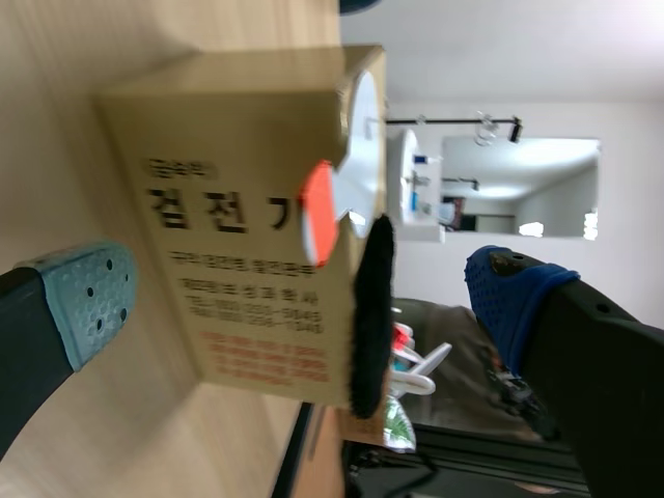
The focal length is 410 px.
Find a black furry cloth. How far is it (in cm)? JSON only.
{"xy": [371, 321], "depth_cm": 18.9}
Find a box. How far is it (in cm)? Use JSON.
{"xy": [222, 135], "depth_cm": 15.1}
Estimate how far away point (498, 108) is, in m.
2.47
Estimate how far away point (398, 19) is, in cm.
167.0
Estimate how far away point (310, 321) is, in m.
0.20
